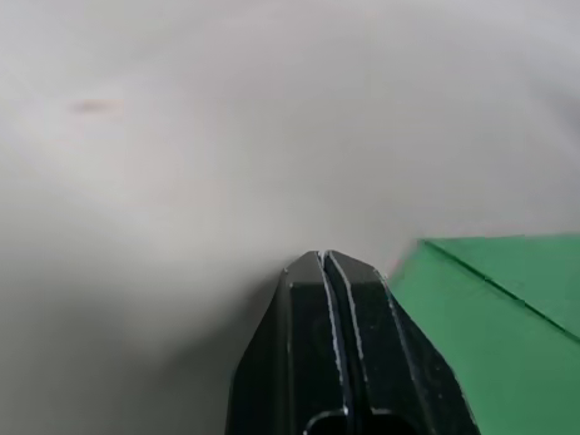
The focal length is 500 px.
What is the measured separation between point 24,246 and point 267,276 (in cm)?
4.6

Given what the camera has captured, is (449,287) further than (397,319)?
Yes

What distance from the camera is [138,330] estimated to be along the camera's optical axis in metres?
0.087

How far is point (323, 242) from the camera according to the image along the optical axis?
108 mm

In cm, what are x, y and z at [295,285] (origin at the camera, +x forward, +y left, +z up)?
(7.4, -0.1, -1.0)

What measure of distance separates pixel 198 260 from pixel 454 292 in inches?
2.11

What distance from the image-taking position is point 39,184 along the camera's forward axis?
9.9cm

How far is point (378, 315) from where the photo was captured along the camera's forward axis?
0.069 meters

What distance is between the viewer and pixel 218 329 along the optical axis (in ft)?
0.289

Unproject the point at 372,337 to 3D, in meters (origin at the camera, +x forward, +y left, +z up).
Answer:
(0.066, -0.011, -0.016)

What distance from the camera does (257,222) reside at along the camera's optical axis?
4.22 inches

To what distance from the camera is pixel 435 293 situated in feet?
0.335

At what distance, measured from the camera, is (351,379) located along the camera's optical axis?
0.204ft

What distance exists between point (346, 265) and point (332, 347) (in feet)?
0.072

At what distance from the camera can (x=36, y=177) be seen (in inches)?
3.94

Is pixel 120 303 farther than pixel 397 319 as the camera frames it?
Yes

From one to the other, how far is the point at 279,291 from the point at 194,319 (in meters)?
0.022

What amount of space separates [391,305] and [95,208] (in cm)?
6.3

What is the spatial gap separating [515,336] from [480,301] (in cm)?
1.0

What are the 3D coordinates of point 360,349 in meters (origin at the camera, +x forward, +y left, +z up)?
(0.064, -0.009, -0.017)
